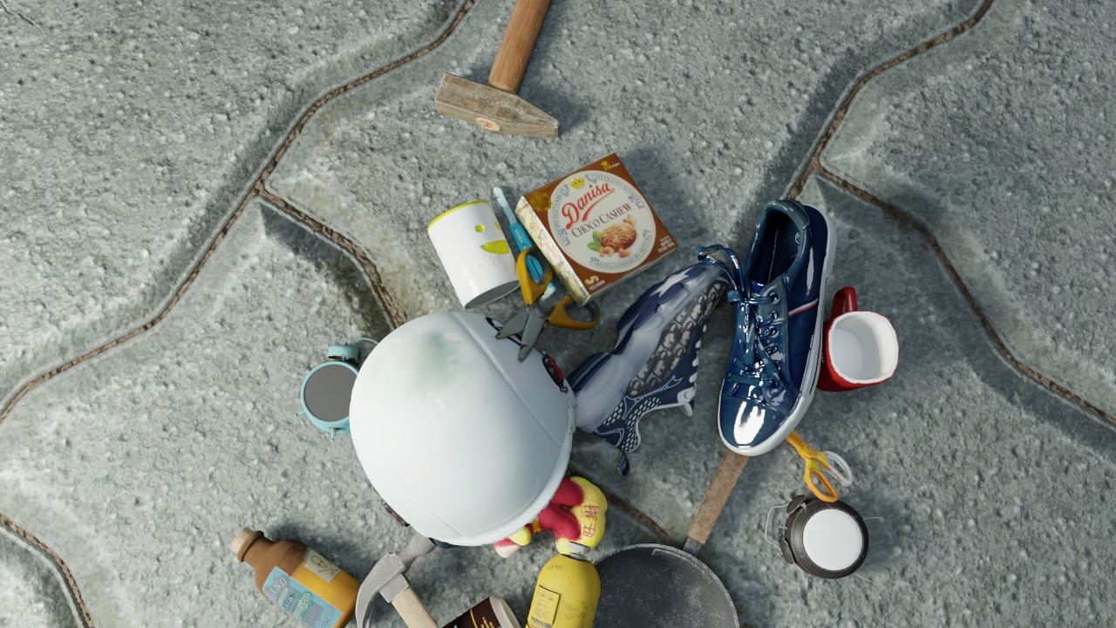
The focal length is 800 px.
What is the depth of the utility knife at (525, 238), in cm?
99.6
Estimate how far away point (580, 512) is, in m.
0.885
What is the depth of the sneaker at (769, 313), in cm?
88.5
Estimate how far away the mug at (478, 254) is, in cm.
95.8
